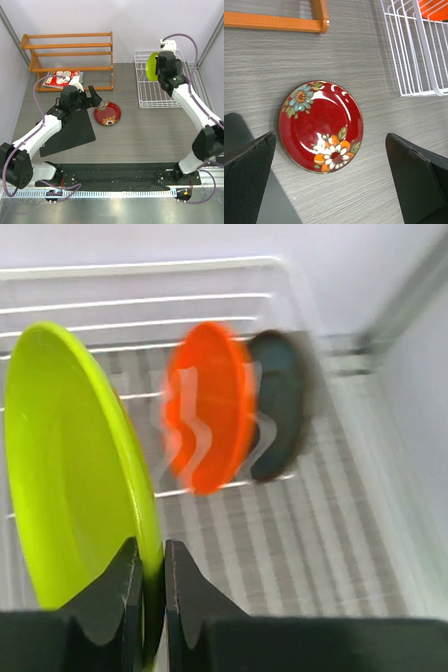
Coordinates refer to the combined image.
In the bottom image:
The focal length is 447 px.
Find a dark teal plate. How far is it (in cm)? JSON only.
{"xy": [282, 406], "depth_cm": 40.3}
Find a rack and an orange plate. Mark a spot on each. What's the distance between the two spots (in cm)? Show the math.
Rack: at (140, 292), depth ≈ 43.6 cm
Orange plate: at (206, 423), depth ≈ 40.0 cm
Difference in the image plane ≈ 14.8 cm
Depth difference = 43.6 - 40.0 = 3.6 cm
Total distance = √(difference in the image plane² + depth difference²) = √(14.8² + 3.6²) = 15.2 cm
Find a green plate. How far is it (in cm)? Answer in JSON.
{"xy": [72, 486], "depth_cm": 21.0}
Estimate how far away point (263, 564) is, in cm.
43.4
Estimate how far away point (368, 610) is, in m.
0.432
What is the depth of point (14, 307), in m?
0.426
